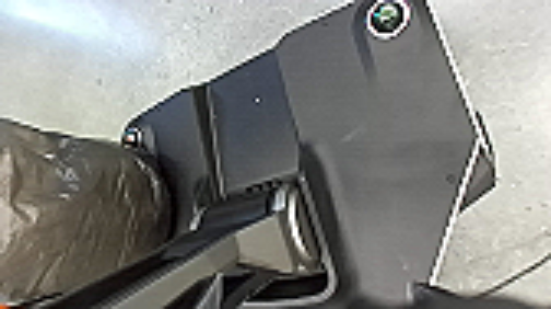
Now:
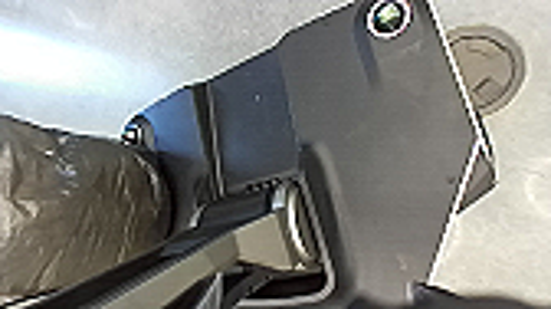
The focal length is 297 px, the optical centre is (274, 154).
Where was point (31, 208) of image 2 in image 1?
[31, 213]
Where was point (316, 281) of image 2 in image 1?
[319, 281]
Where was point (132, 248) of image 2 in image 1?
[132, 251]
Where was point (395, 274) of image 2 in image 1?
[397, 274]
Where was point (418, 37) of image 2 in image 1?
[417, 38]
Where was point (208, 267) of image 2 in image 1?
[209, 270]
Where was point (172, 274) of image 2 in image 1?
[174, 277]
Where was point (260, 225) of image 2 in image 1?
[259, 228]
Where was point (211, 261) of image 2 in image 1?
[212, 264]
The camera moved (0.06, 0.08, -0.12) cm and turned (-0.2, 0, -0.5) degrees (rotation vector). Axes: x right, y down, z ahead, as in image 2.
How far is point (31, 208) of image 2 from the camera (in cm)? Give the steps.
Match in image 1: (31, 213)
Lens distortion: small
Without the rotation = (31, 213) rotated by (0.2, 0, 0.5) degrees = (31, 210)
Disparity in y = 210 - 208 = 2 px, too small to triangulate
Depth ≈ 36.4 cm
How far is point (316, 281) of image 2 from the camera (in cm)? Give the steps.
Match in image 1: (319, 281)
Lens distortion: small
Without the rotation = (319, 281) rotated by (0.2, 0, 0.5) degrees = (318, 280)
Disparity in x = 318 - 316 = 2 px, too small to triangulate
Depth ≈ 41.6 cm
